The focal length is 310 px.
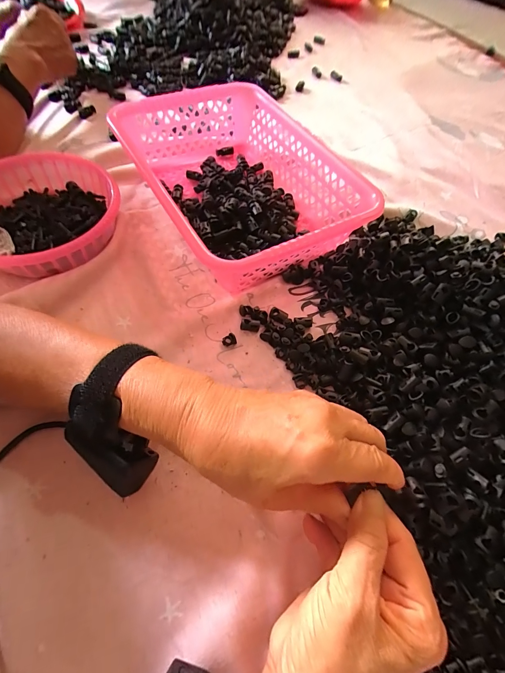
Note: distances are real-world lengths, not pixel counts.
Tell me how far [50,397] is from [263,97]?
0.447m

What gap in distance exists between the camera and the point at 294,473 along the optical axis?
0.165 metres

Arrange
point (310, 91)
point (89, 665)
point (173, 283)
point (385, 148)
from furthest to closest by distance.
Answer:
point (310, 91) > point (385, 148) > point (173, 283) > point (89, 665)

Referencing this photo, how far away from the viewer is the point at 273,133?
16.76 inches

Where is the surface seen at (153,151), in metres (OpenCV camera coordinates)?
(-0.138, -0.258, 0.428)

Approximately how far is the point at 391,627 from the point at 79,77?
77.7cm

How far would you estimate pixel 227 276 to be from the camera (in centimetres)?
29.7

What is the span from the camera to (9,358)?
8.04 inches

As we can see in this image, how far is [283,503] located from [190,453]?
6.5 centimetres

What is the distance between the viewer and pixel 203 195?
415 mm

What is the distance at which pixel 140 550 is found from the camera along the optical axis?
226 millimetres

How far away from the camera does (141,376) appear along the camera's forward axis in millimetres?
197

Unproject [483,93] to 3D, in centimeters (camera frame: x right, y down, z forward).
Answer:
(48.0, -50.6, 63.6)

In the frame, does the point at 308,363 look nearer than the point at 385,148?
Yes

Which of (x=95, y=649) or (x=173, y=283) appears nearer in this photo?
(x=95, y=649)

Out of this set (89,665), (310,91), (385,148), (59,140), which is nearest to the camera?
(89,665)

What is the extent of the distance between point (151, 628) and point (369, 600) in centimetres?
15.0

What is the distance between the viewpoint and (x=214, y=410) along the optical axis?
188 millimetres

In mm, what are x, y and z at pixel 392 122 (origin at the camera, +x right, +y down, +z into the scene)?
(256, -391, 559)

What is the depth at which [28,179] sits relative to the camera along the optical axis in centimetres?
38.0

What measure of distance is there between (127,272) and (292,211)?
0.219 meters

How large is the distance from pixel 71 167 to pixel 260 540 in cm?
44.9

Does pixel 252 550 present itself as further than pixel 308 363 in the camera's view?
No
